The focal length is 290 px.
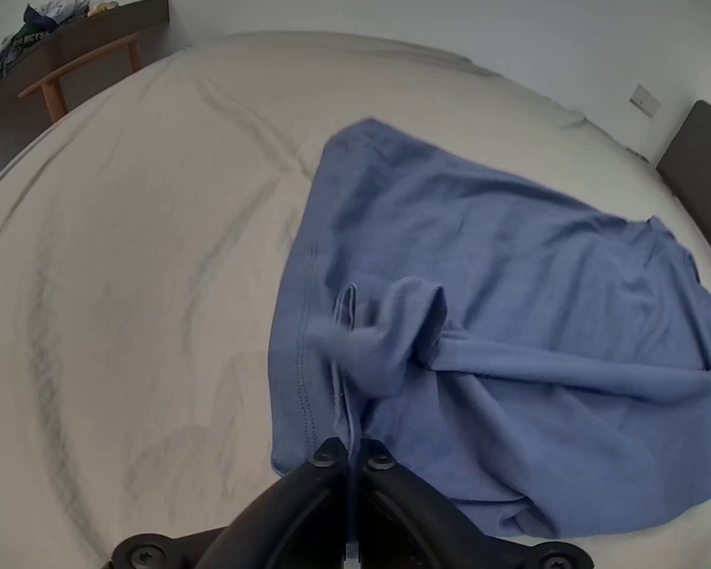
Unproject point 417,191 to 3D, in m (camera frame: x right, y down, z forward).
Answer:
(0.053, -0.081, 0.242)

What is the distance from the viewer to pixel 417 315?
0.147 meters

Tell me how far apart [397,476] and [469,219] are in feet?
0.695

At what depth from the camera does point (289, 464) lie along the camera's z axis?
0.112 m

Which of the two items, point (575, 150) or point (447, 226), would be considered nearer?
point (447, 226)

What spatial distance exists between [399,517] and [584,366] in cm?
18.1

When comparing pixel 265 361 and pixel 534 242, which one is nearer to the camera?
pixel 265 361

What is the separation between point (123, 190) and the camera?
0.679 feet

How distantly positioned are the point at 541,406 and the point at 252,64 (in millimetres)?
688

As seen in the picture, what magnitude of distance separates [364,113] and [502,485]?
396 mm

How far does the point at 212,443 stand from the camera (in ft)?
0.372

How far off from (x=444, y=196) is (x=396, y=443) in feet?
0.669

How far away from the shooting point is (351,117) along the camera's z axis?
0.319 meters

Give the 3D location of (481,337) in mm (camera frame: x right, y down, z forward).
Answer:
(80, 32, 172)

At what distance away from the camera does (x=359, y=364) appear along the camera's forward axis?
0.133 m

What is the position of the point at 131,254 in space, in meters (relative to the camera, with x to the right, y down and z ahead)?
(-0.158, -0.025, 0.168)

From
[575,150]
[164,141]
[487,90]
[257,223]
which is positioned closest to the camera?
[257,223]

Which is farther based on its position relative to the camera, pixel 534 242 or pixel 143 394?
pixel 534 242

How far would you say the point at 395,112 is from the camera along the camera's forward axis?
0.351 m

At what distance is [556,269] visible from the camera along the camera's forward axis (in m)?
0.214

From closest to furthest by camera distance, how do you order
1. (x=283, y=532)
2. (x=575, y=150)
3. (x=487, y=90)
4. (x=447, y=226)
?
(x=283, y=532)
(x=447, y=226)
(x=575, y=150)
(x=487, y=90)

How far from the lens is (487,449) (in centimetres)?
13.1

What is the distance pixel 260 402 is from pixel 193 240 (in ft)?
0.398
